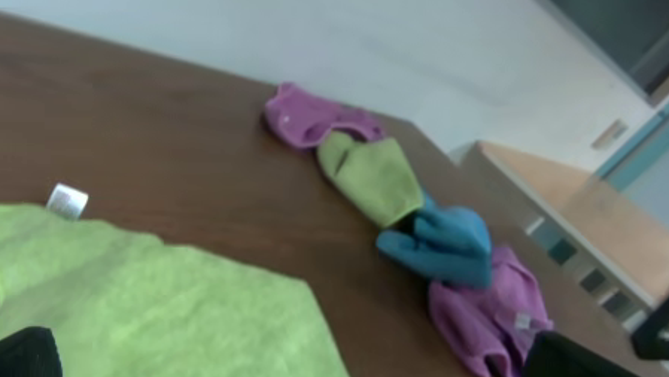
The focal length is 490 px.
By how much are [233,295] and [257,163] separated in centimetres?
26.0

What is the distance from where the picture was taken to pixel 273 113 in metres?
0.654

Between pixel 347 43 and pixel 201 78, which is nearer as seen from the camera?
pixel 201 78

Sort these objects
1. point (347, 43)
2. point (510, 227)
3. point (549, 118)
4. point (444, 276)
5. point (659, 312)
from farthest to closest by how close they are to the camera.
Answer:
1. point (549, 118)
2. point (510, 227)
3. point (347, 43)
4. point (444, 276)
5. point (659, 312)

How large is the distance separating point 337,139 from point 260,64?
0.676 feet

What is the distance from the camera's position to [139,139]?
46.3 centimetres

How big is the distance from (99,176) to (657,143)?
2.784m

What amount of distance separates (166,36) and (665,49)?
2.006 metres

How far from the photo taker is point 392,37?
92.8cm

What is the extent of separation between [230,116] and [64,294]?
393 millimetres

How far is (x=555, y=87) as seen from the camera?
4.932 feet

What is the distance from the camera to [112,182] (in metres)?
0.393

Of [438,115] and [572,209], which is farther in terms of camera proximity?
[572,209]

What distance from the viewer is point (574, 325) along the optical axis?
2.511 ft

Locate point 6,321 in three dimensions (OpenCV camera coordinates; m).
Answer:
(-0.180, 0.073, 0.248)

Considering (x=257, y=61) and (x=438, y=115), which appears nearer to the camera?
(x=257, y=61)

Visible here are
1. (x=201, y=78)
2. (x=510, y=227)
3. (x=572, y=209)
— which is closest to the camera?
(x=201, y=78)

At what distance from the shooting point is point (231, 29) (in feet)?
2.305

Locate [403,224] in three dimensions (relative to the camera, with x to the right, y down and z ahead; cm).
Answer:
(8.7, 4.6, 64.5)

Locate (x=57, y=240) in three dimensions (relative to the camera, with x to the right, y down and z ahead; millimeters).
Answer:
(-173, 33, 285)

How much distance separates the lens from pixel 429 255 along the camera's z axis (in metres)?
0.567

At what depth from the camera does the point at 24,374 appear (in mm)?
79

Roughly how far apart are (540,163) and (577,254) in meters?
0.604
